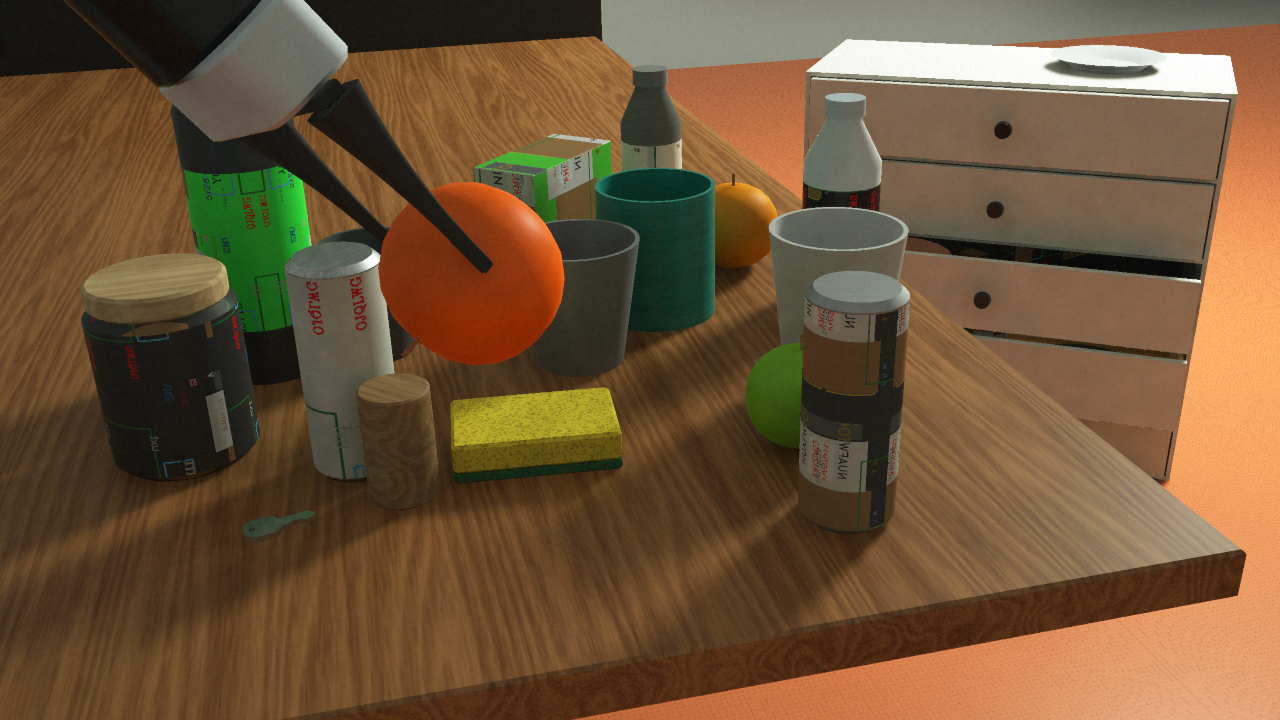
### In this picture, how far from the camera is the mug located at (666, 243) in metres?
Close to 0.893 meters.

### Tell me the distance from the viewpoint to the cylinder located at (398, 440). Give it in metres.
Approximately 0.679 meters.

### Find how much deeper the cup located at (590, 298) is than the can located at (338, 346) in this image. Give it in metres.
I'd say 0.134 meters.

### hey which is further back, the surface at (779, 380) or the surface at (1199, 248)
The surface at (1199, 248) is further.

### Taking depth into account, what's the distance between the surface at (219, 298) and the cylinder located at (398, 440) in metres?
I'd say 0.142 meters.

